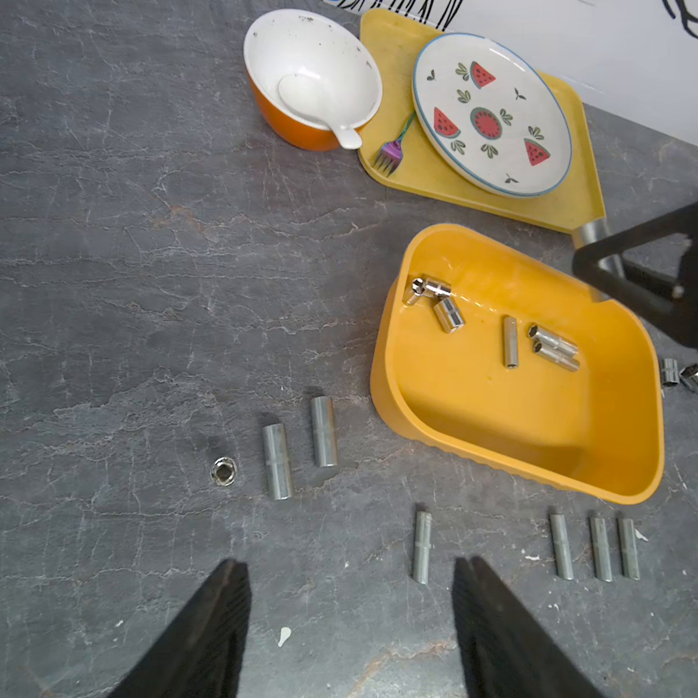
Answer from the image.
How far is the fork displaced sideways from the gripper fingers, in millimeters?
=> Right 40 millimeters
In the approach direction, what's the distance between the fingertips and the fork, in millimeters?
=> About 363 millimeters
Report the fork's offset above or below the gripper's aim line in the gripper frame. In millimeters, please.
=> Up 78 millimeters
